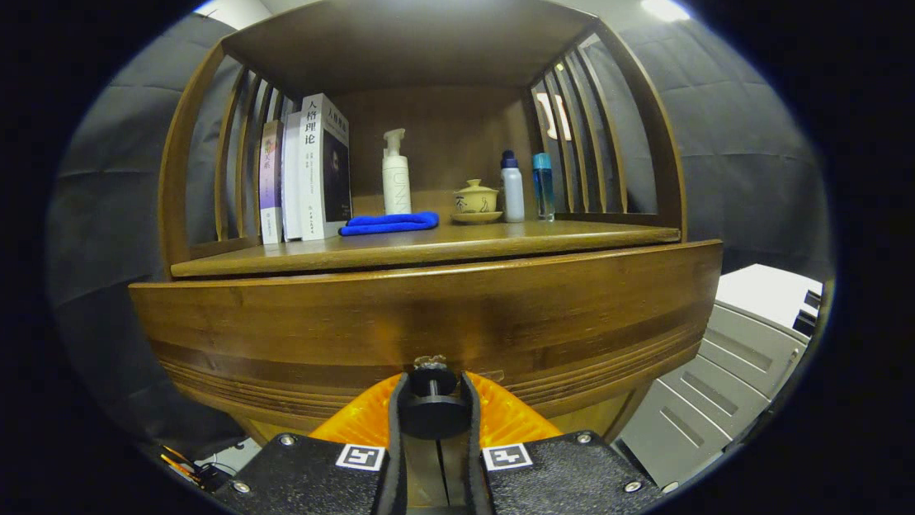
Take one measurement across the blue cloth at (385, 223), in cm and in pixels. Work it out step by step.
Real size ≈ 14.4 cm
Edge pixels: (341, 227), (438, 219)
Size in the image = √((438 − 341)² + (227 − 219)²) = 97 px
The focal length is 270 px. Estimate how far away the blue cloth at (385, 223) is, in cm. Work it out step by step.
Distance = focal length × real size ÷ size in the image = 270 × 14.4 ÷ 97 = 40.1 cm
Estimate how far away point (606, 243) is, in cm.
18.5
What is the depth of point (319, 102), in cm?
31.4
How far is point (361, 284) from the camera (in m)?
0.142
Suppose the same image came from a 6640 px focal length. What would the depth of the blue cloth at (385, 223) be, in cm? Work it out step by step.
Distance = focal length × real size ÷ size in the image = 6640 × 14.4 ÷ 97 = 985.7 cm
